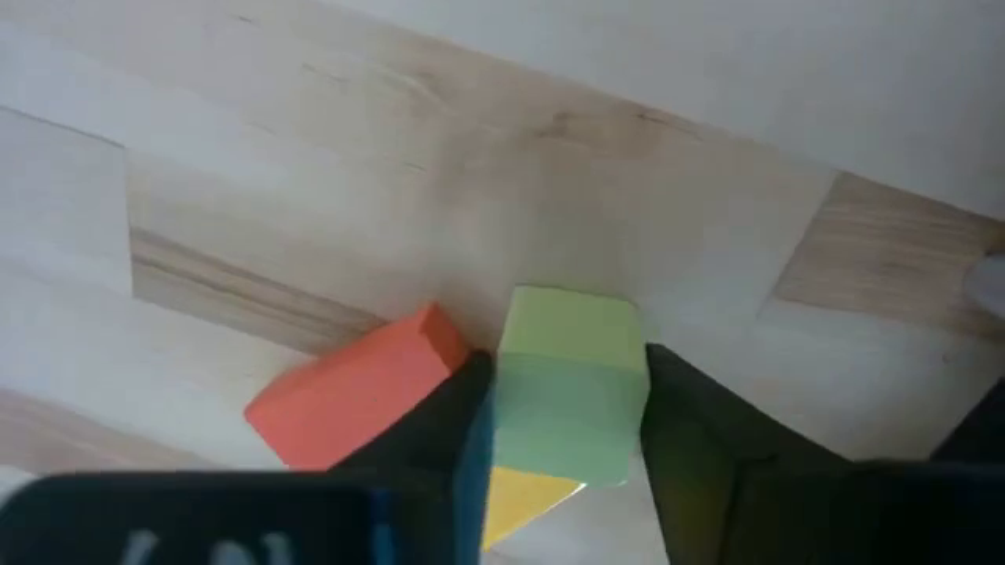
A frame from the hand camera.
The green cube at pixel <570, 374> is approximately 2.8 centimeters in width.
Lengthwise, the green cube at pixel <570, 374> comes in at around 4.1 centimeters.
